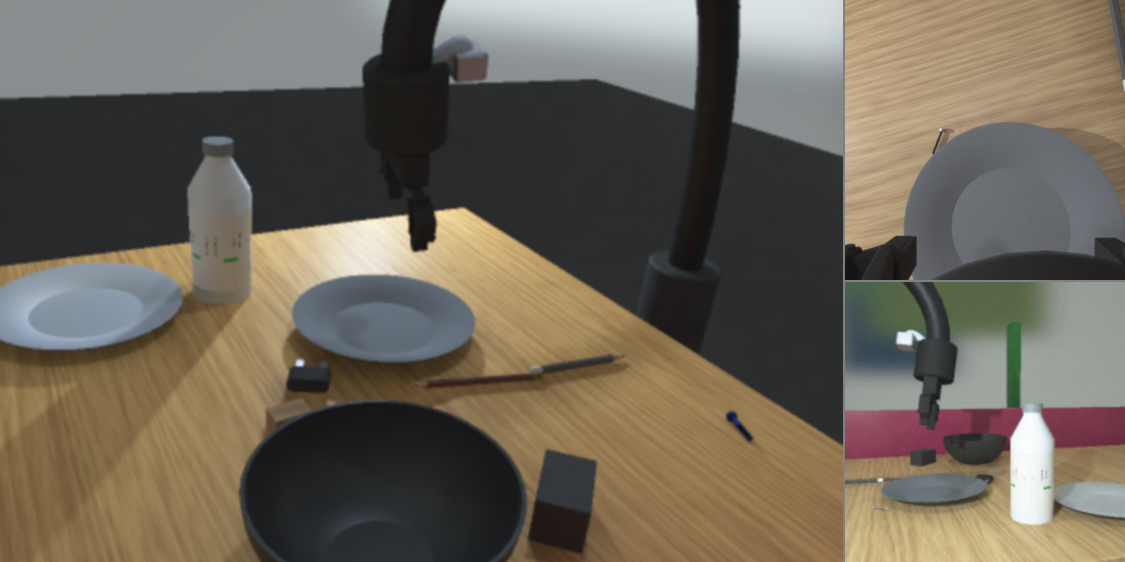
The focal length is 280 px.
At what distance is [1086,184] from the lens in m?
0.239

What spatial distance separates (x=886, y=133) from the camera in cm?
29.1

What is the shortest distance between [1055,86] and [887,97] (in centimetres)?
17.0

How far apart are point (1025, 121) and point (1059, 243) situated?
0.370 feet

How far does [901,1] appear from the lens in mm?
304

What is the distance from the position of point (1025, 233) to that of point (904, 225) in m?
0.110

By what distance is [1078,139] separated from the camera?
0.258 metres

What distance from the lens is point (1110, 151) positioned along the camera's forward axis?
0.252m

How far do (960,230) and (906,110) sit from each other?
131 millimetres

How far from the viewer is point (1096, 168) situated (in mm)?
234

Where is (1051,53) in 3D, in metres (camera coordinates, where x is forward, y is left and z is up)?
(0.270, -0.063, 0.082)

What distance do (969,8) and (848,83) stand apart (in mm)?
151

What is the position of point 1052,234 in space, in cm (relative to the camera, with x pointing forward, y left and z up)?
(24.9, -5.9, -8.3)

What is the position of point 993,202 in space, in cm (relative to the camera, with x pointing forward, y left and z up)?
(26.1, -0.8, -5.8)

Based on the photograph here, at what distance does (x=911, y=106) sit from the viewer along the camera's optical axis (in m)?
0.289

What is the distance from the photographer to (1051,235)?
9.80 inches

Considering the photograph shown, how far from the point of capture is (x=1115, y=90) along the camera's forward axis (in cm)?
25.7
